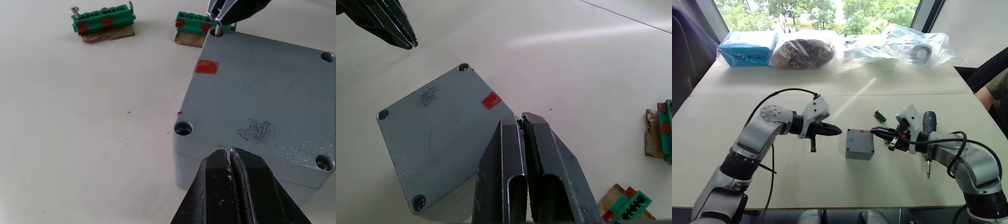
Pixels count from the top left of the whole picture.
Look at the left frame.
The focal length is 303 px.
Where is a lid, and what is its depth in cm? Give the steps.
Pixel: (261, 98)
Opposite edges: (187, 90), (334, 122)
Apparent size = √((334 - 187)² + (122 - 90)²) = 150 px
Real size ≈ 7.1 cm
Distance = focal length × real size / apparent size = 303 × 7.1 / 150 = 14.3 cm
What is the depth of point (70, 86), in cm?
21.6
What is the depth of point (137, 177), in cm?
18.1
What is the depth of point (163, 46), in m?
0.24
